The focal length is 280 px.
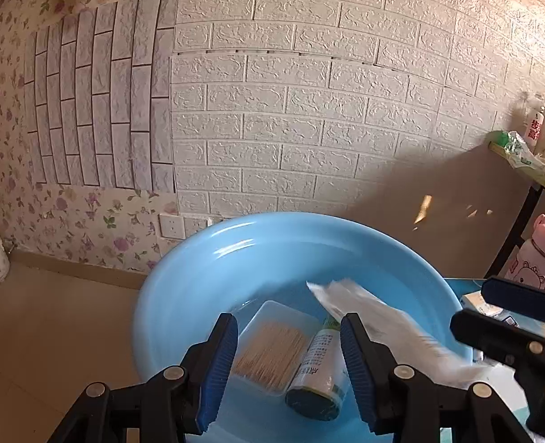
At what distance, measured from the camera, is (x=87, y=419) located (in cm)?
4.8

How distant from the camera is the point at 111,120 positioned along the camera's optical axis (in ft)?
2.20

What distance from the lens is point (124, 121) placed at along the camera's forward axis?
26.42 inches

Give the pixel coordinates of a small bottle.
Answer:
(318, 371)

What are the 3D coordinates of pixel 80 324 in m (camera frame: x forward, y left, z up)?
(0.848, 0.781, -0.385)

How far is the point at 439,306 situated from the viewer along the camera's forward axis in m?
0.20

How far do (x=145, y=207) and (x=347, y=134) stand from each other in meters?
0.63

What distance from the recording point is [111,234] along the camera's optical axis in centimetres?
88.3

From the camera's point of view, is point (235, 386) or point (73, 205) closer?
point (235, 386)

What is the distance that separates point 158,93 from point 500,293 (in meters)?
0.78

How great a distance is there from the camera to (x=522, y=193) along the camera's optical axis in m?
0.65

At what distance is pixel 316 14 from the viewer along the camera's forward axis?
50.4cm

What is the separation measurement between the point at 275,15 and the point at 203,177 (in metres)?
0.47

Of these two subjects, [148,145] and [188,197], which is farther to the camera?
[188,197]

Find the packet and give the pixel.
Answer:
[385,331]

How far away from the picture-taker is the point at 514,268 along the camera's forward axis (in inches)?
12.33

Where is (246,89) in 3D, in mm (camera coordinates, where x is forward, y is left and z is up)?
(618, 68, 323)

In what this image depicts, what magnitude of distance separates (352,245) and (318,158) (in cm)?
45.3

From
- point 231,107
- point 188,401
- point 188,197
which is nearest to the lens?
point 188,401
